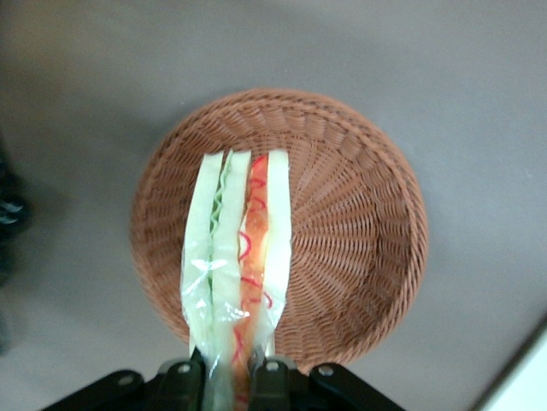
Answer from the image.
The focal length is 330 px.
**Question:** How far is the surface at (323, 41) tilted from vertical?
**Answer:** 90 deg

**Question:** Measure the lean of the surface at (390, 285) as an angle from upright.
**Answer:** 22 deg

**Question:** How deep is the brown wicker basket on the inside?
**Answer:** 0.04 m

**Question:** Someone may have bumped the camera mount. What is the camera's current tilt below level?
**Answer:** 77 deg

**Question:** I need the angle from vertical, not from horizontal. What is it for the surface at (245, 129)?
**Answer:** 33 deg

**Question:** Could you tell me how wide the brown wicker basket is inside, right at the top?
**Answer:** 0.27 m

